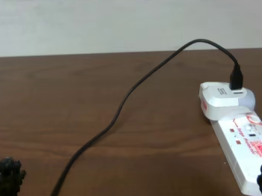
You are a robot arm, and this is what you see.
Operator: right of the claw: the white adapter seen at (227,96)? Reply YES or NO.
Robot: YES
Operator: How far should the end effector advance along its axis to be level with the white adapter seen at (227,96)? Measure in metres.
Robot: 0.223 m
